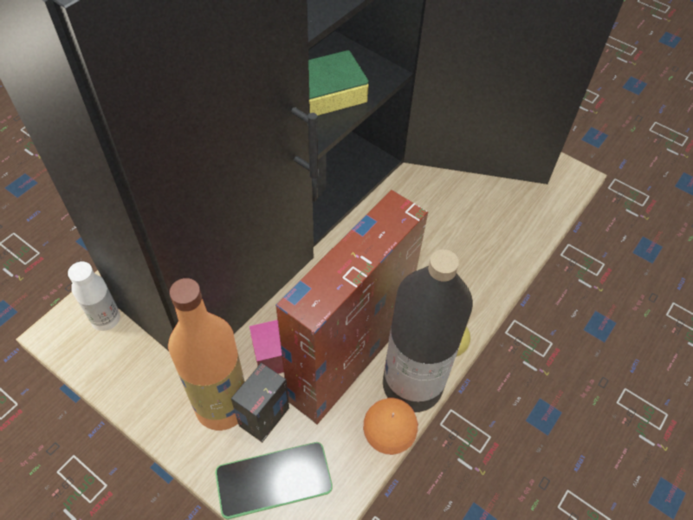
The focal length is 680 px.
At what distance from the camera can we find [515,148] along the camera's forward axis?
3.695 ft

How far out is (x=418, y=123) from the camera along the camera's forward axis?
1119 millimetres

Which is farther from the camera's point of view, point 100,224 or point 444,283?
point 100,224

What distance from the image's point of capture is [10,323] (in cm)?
169.7

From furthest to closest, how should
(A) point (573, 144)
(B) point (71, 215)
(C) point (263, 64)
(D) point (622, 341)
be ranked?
(A) point (573, 144) → (D) point (622, 341) → (B) point (71, 215) → (C) point (263, 64)

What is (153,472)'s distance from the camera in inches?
58.94

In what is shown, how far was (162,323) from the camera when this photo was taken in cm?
89.5

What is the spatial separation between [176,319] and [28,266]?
1.13 meters

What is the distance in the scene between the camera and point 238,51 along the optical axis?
65.4cm

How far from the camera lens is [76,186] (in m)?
0.73

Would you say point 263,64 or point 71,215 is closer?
point 263,64

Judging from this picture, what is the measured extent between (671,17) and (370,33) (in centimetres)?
191.6

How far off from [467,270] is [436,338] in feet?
1.11

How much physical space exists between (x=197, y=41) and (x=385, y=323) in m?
0.47

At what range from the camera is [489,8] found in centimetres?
92.4

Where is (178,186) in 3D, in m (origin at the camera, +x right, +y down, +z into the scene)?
(-0.173, -0.075, 0.695)

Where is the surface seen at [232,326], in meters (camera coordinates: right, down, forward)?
(-0.165, 0.096, 0.982)
